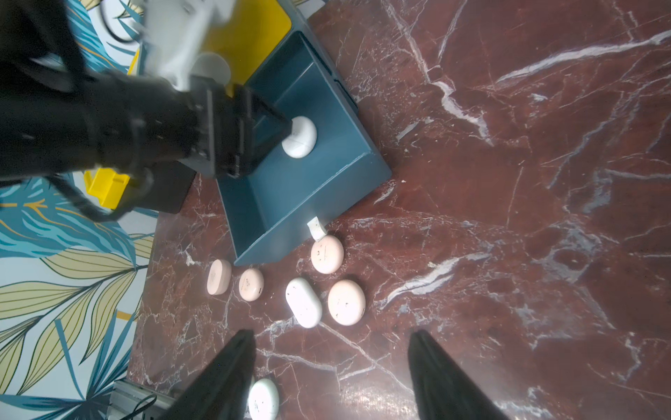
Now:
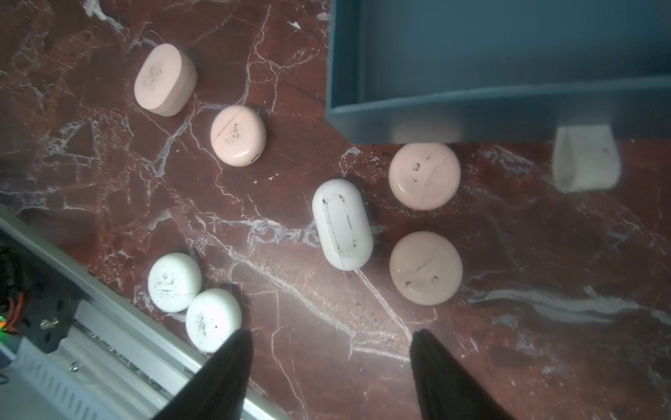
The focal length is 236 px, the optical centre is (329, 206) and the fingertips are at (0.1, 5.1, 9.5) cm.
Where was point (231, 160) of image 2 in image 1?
[250, 298]
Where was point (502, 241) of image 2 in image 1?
[379, 264]
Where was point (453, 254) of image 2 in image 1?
[353, 286]
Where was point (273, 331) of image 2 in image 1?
[297, 394]
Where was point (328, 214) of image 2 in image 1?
[290, 299]
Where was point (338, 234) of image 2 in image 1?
[297, 307]
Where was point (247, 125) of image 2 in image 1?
[251, 276]
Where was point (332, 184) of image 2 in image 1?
[290, 283]
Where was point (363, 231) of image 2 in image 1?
[311, 299]
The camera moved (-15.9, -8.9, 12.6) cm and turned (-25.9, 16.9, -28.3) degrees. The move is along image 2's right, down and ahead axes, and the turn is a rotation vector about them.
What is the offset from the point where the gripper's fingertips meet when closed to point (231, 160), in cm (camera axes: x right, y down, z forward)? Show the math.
Match in image 1: (250, 298)
Lens distortion: small
Without the rotation = (250, 298) rotated by (25.9, -16.9, 28.3) degrees = (154, 123)
Disparity in x = 154 - 231 = -77 px
Pixels from centre = 154 - 329 = -175 px
Depth = (focal length · move right - pixels from centre · move ahead) / disparity = (236 · (-15.9) - (-175) · 12.6) / (-77) = (-3752.4 - (-2205)) / (-77) = -1547.4 / (-77) = 20.1 cm
Right of the camera ≈ -8.3 cm
Down from the camera ≈ -3.7 cm
From the fingertips = (right, down, depth) - fingertips = (-8.3, -3.7, 20.1) - (0.1, 5.1, 9.5) = (-8.4, -8.8, 10.6) cm
If I closed now, would that point be between the fingertips? no
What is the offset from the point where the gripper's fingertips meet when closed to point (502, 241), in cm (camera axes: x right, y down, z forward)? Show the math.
Match in image 1: (379, 264)
Lens distortion: small
Without the rotation = (379, 264) rotated by (25.9, -16.9, 28.3) degrees = (303, 158)
Disparity in x = 303 - 502 = -199 px
Pixels from centre = 303 - 329 = -26 px
Depth = (focal length · move right - pixels from centre · move ahead) / disparity = (236 · (-15.9) - (-26) · 12.6) / (-199) = (-3752.4 - (-327.6)) / (-199) = -3424.8 / (-199) = 17.2 cm
Right of the camera ≈ 12.7 cm
Down from the camera ≈ 2.4 cm
From the fingertips = (right, down, depth) - fingertips = (12.7, 2.4, 17.2) - (0.1, 5.1, 9.5) = (12.6, -2.7, 7.7) cm
If I closed now, would that point be between the fingertips? no
